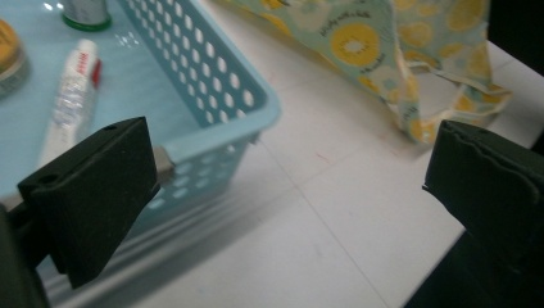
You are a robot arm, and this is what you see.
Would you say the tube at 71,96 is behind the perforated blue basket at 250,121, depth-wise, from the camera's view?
yep
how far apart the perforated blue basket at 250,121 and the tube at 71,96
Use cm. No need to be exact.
Measured point to point, the perforated blue basket at 250,121 and the tube at 71,96 are 13 centimetres apart.
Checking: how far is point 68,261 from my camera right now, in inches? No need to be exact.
The distance between the lens and point 68,261 is 2 inches.
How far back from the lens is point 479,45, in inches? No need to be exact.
From the viewpoint of this photo, point 479,45 is 15 inches away.
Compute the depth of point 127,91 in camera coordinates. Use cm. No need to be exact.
Point 127,91 has a depth from the camera of 22 centimetres.
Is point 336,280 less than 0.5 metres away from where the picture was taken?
yep
